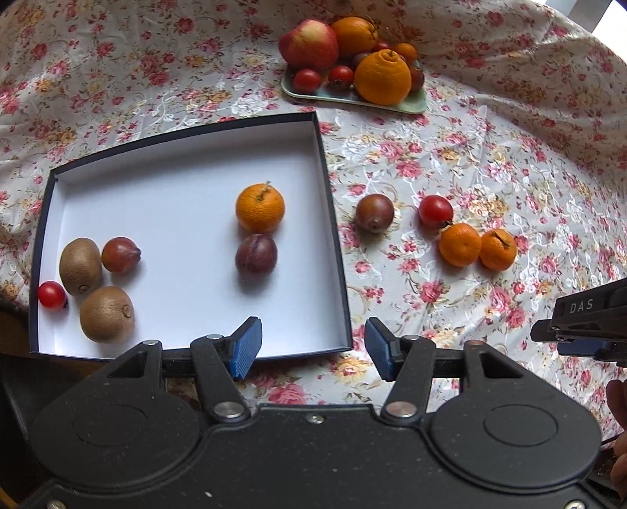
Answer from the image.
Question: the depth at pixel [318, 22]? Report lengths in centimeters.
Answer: 26.9 centimeters

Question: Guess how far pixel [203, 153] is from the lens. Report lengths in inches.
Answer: 10.8 inches

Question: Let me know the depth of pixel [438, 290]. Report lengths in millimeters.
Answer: 249 millimeters

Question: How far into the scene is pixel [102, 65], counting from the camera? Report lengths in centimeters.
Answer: 25.5 centimeters

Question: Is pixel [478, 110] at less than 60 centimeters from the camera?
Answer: yes

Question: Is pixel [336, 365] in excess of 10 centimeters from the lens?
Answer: yes

